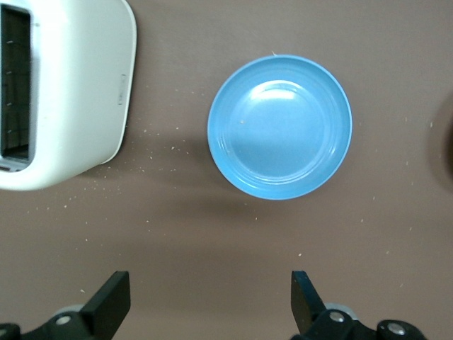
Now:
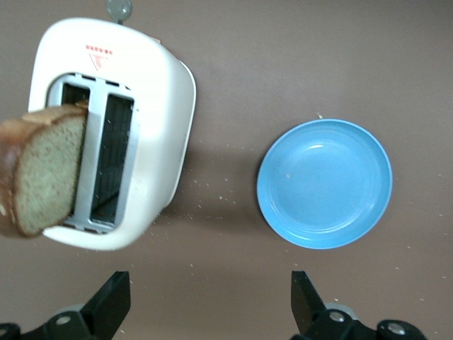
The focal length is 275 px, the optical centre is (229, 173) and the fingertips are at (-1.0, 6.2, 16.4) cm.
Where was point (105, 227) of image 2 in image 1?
[20, 164]
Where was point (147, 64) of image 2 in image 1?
out of view
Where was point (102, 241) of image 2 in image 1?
[16, 179]
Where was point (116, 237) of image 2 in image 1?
[30, 174]
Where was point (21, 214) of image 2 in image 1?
out of view
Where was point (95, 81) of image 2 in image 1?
out of view
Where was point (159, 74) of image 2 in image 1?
out of view
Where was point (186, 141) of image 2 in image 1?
[129, 84]
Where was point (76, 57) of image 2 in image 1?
out of view
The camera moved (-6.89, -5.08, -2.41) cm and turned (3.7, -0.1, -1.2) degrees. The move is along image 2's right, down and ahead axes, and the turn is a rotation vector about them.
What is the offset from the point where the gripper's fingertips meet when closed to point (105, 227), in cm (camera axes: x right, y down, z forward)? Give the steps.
In image 1: (20, 164)
Lens distortion: small
Corrected for the turn = (20, 164) rotated by (-3.7, 0.1, 1.2) degrees = (21, 177)
Parallax in x = 21 − 105 = -84 px
Pixels from centre = 21 − 229 = -208 px
Depth = (focal length × move right − pixels from centre × move ahead) ÷ parallax = (275 × (-6.89) − (-208) × (-2.41)) ÷ (-84) = (-1894.75 − 501.28) ÷ (-84) = -2396.03 ÷ (-84) = 28.5 cm
Right of the camera = (x − centre x) × depth ÷ focal length = (105 − 229) × 28.5 ÷ 275 = -12.9 cm
Down from the camera = (y − centre y) × depth ÷ focal length = (227 − 173) × 28.5 ÷ 275 = 5.6 cm
Offset = (right, down, depth) − fingertips = (-12.9, 5.6, 28.5) − (-1.0, 6.2, 16.4) = (-11.9, -0.6, 12.1) cm
Would closing now pinch that exact spot? no
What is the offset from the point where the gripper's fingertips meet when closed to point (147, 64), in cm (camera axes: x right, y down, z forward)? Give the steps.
In image 1: out of view, so can't triangulate
Estimated depth ≈ 24.2 cm
Right of the camera = (x − centre x) × depth ÷ focal length = (147 − 229) × 24.2 ÷ 275 = -7.2 cm
Down from the camera = (y − centre y) × depth ÷ focal length = (64 − 173) × 24.2 ÷ 275 = -9.6 cm
Offset = (right, down, depth) − fingertips = (-7.2, -9.6, 24.2) − (-1.0, 6.2, 16.4) = (-6.2, -15.8, 7.8) cm
Would closing now pinch that exact spot? no
